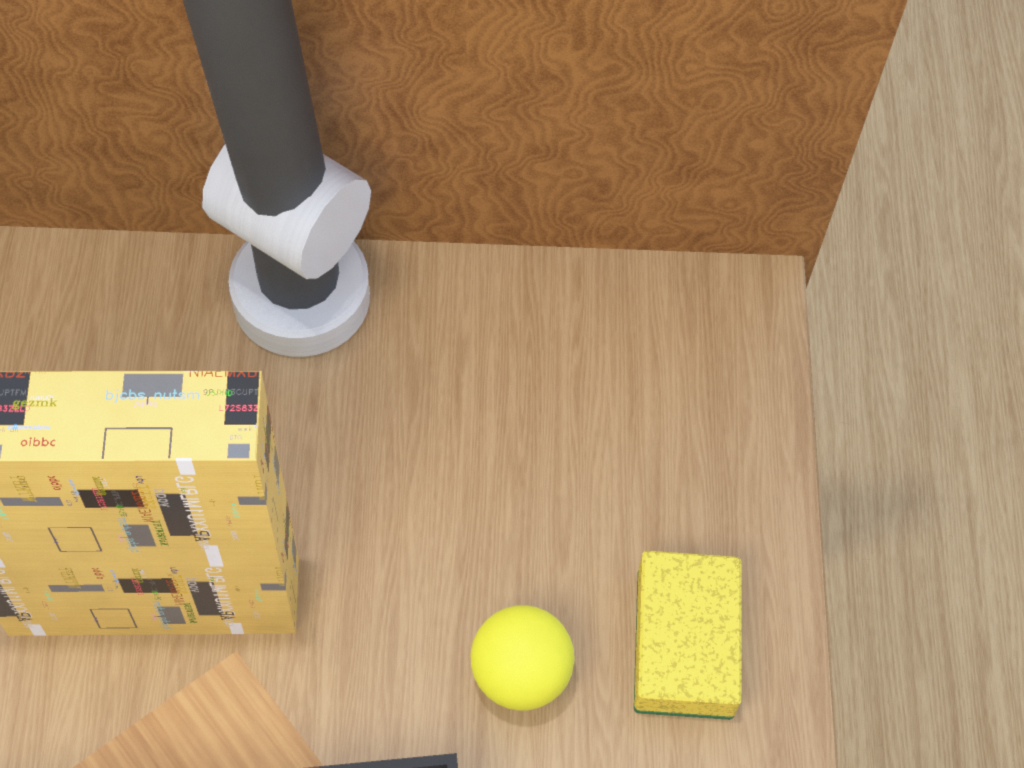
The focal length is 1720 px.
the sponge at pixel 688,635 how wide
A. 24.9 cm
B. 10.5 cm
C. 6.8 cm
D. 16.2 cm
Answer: C.
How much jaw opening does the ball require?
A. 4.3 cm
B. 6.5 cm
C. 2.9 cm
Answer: B.
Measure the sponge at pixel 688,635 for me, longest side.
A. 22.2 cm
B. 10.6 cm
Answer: B.
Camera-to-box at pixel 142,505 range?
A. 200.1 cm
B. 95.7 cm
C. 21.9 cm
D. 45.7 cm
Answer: B.
